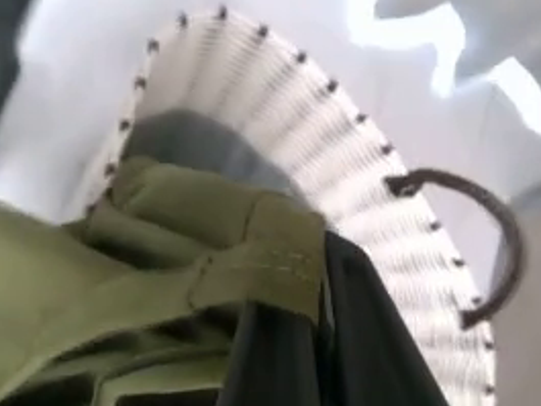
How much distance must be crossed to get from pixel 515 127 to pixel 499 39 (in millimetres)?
231

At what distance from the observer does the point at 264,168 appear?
0.670 metres

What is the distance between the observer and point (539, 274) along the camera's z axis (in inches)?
47.17

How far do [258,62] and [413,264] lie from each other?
22.3cm

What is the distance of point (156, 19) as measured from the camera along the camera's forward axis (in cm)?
97.7

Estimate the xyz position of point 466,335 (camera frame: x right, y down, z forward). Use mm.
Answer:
(171, 117, 576)

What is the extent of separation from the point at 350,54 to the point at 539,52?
0.308 m

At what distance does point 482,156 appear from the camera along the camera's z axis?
49.34 inches

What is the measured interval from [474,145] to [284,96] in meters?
0.770

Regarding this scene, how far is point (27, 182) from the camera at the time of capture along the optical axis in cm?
85.2

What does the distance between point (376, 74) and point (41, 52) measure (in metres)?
0.558

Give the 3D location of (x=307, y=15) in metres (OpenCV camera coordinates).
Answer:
(0.057, -0.302, 1.109)

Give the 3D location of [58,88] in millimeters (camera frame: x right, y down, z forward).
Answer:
(-283, -151, 888)

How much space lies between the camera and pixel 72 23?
3.000 feet

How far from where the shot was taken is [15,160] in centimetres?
84.9

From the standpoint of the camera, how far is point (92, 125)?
0.905 metres

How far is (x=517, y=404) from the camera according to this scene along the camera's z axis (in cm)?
111.7
